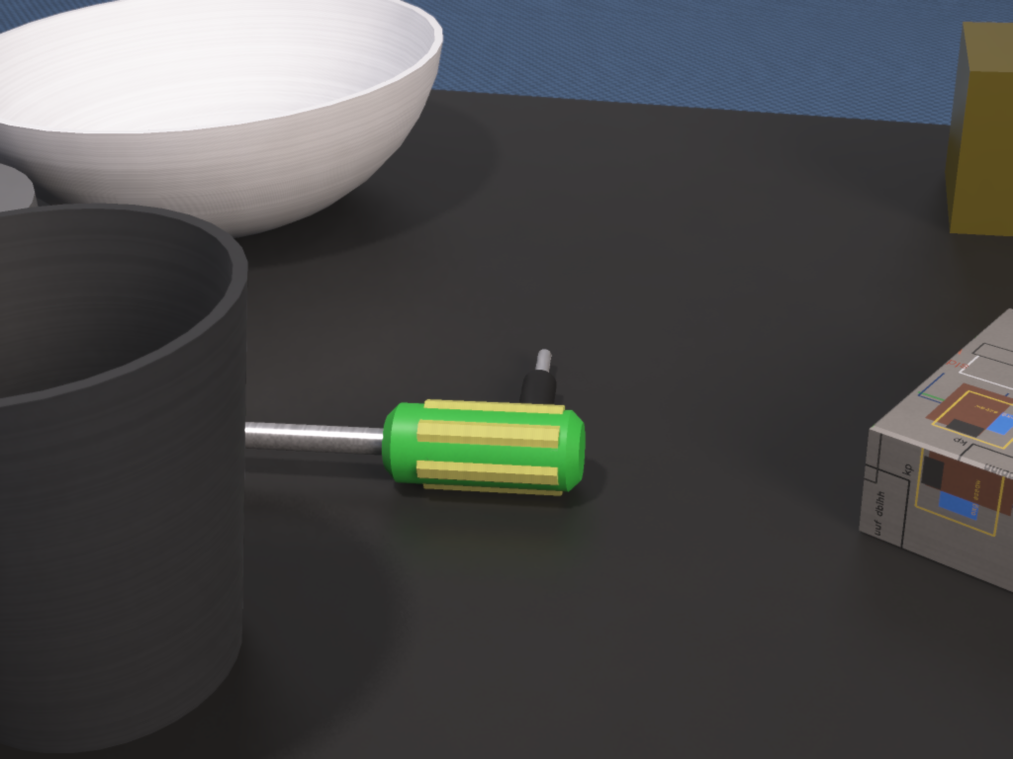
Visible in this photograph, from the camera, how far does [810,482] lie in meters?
0.365

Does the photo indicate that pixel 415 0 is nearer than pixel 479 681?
No

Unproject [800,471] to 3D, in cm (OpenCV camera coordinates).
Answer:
(7.8, 2.4, 37.0)

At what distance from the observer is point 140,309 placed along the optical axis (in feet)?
1.038

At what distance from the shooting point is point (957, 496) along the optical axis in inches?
12.66

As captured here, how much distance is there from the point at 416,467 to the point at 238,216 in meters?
0.163

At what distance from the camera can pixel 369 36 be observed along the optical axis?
1.908 feet

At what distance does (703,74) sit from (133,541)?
249.2cm

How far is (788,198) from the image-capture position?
0.529 m

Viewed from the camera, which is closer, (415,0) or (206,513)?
(206,513)

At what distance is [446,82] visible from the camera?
8.752ft

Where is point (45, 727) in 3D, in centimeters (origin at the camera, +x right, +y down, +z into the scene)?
(-9.4, 7.1, 28.7)

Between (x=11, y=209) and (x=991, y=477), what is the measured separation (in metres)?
0.292

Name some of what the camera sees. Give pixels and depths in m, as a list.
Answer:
- screwdriver [454,445]: 0.357 m

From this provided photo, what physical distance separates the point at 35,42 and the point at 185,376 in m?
0.360

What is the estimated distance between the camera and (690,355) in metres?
0.427

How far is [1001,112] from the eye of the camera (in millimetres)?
470

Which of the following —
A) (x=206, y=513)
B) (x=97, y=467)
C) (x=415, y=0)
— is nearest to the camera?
(x=97, y=467)
